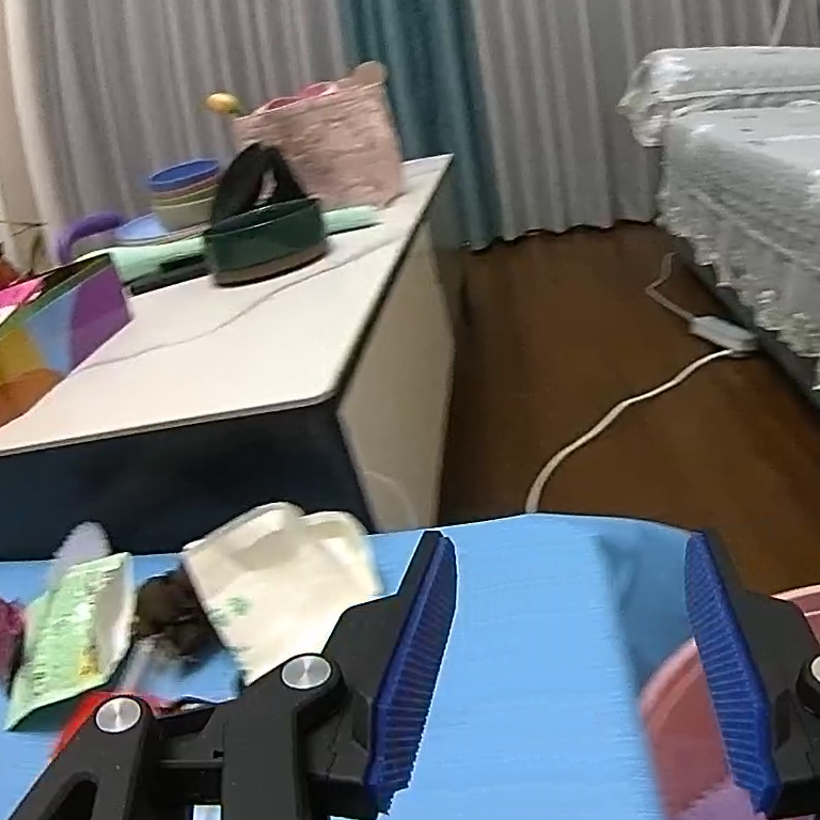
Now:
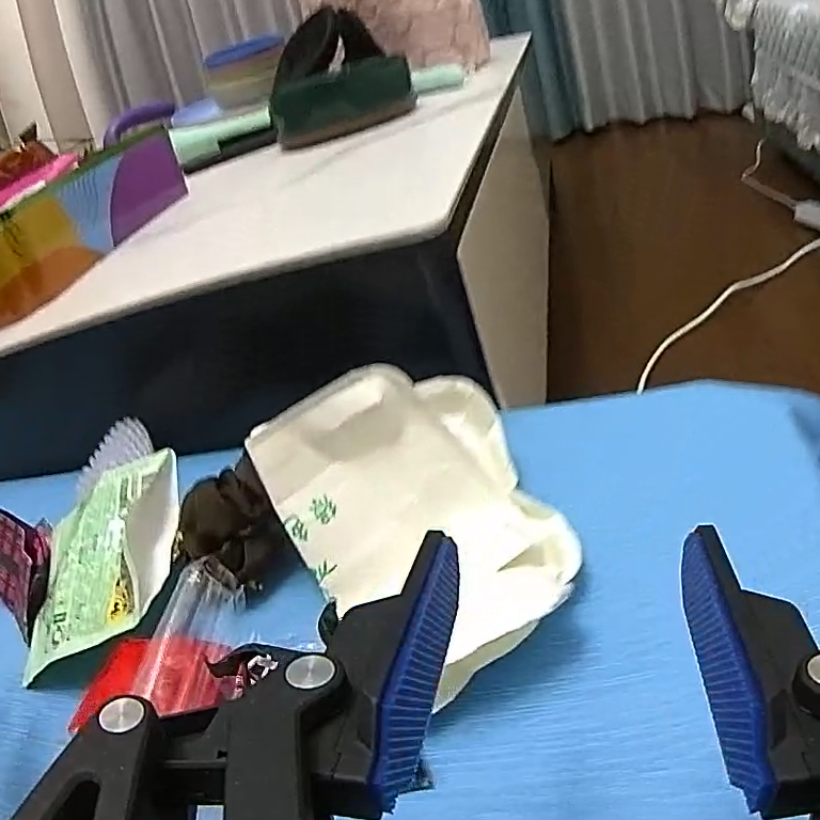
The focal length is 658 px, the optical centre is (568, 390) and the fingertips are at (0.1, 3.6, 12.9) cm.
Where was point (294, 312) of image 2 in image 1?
[216, 447]
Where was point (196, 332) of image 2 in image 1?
[138, 453]
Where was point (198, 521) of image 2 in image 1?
[148, 608]
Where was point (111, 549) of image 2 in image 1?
[80, 625]
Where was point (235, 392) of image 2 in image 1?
[169, 499]
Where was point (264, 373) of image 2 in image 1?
[192, 487]
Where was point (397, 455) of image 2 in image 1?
[293, 568]
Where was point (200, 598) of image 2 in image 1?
[151, 664]
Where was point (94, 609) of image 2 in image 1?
[68, 670]
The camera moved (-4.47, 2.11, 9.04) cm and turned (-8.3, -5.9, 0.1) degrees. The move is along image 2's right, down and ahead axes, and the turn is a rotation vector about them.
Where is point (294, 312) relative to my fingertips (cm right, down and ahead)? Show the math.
Match in image 1: (216, 447)
Lens distortion: too large to triangulate
Estimated depth ≈ 28.9 cm
Right of the camera ≈ -12.9 cm
Down from the camera ≈ -3.7 cm
Offset = (right, down, depth) - fingertips = (-12.9, -3.7, 28.9) - (0.1, 3.6, 12.9) = (-13.0, -7.3, 16.0) cm
Between the fingers? no
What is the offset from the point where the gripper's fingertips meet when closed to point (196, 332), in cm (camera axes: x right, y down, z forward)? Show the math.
Match in image 1: (138, 453)
Lens distortion: too large to triangulate
Estimated depth ≈ 29.1 cm
Right of the camera ≈ -18.6 cm
Down from the camera ≈ -2.9 cm
Offset = (right, down, depth) - fingertips = (-18.6, -2.9, 29.1) - (0.1, 3.6, 12.9) = (-18.7, -6.5, 16.2) cm
Between the fingers? no
